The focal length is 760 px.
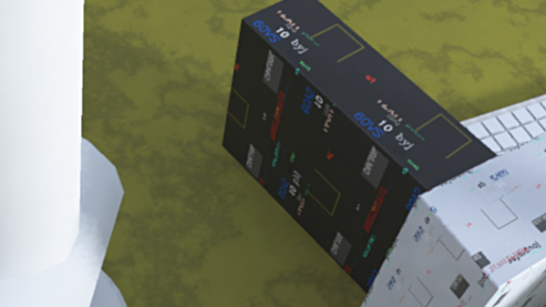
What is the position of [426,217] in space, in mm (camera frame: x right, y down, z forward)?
(80, 33, 393)

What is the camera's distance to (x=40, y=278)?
1.230 feet

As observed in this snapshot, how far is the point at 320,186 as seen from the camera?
579 mm

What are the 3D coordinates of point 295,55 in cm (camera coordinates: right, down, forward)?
(1.6, -6.9, 54.2)

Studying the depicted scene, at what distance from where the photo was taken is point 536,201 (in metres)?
0.401

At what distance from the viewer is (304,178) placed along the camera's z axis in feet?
1.944

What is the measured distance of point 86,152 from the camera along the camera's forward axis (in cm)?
42.8

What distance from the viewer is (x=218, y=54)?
74.2cm

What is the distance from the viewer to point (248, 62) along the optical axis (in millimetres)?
578

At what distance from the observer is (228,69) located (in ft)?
2.401

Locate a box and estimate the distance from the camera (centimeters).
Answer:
(500, 256), 37.5 centimeters
